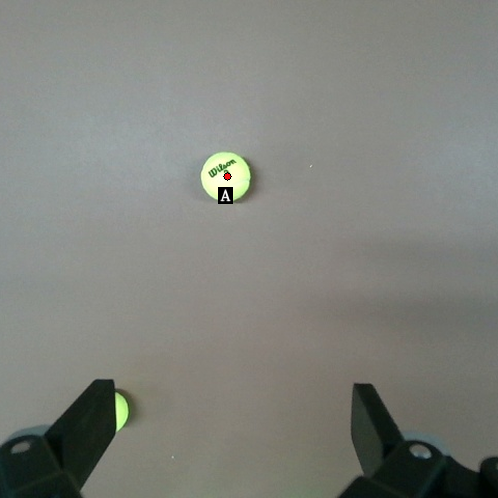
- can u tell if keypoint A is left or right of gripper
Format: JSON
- {"value": "left"}
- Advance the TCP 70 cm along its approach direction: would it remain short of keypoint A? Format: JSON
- {"value": false}
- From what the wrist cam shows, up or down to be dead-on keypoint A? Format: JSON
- {"value": "up"}
